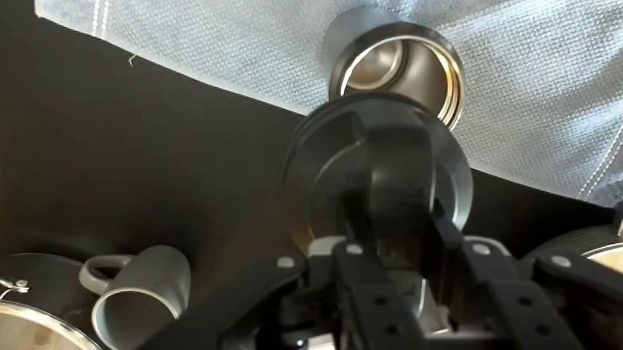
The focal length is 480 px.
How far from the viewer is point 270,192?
548 mm

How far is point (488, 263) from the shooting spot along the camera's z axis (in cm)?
12.1

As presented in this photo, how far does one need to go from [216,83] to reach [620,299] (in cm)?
44.2

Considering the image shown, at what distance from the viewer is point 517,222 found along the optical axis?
575 mm

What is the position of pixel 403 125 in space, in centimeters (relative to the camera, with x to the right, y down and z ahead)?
(3.1, -1.6, 16.0)

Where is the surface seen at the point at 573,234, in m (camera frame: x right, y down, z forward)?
(0.306, 0.070, 0.562)

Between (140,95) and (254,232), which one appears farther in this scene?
(254,232)

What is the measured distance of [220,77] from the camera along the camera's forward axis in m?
0.494

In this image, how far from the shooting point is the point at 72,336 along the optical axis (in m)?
0.476

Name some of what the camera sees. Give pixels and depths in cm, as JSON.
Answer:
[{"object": "lid", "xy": [379, 150], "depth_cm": 15.3}]

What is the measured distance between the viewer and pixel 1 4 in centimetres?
46.5

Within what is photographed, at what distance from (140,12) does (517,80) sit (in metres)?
0.389

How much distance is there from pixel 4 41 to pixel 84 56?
0.078 meters

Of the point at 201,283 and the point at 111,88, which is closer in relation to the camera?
the point at 111,88

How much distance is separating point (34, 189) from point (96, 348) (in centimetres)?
19.4

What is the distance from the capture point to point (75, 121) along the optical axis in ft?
1.673

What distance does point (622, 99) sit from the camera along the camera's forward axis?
518 millimetres

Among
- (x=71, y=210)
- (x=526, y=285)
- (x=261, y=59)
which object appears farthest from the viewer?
(x=71, y=210)
